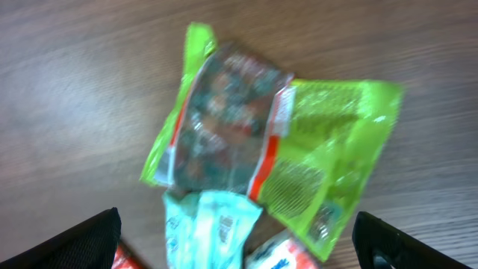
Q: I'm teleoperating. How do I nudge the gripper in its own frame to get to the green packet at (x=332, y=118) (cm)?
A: right by 7.2, up by 0.5 and forward by 10.1
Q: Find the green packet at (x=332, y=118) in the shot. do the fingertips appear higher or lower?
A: lower
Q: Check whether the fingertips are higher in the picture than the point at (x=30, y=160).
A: no
